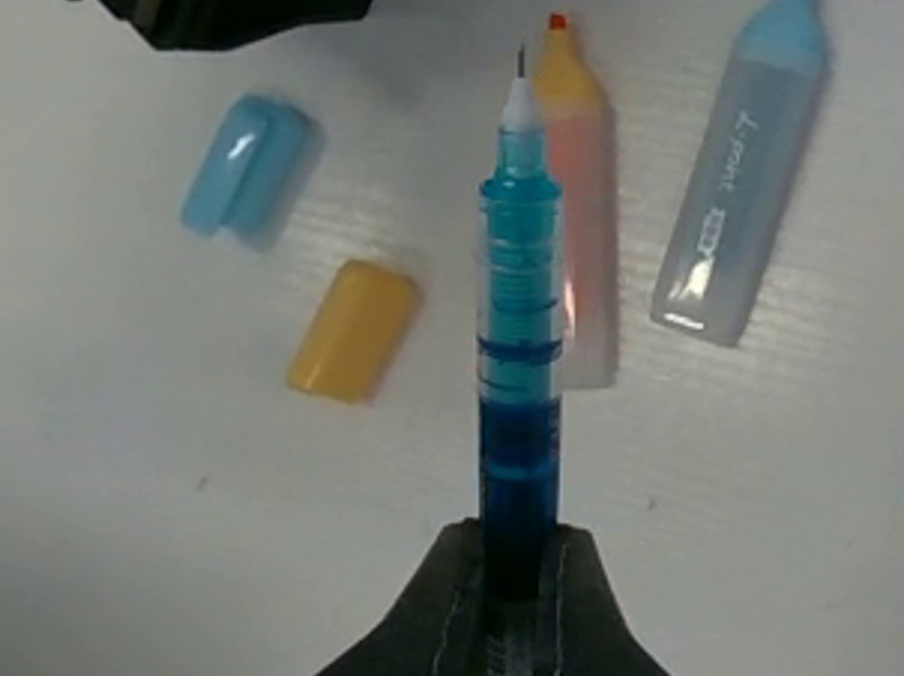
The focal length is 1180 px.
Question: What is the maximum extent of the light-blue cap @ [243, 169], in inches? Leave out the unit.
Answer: 1.7

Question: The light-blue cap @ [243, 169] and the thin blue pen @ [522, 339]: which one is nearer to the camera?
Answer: thin blue pen

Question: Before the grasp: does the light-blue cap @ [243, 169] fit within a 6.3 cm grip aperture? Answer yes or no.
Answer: yes

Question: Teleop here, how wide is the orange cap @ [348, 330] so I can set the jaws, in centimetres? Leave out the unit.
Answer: 2.5

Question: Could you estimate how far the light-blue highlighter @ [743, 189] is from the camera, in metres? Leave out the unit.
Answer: 0.305

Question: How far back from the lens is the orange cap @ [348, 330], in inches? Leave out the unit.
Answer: 13.2

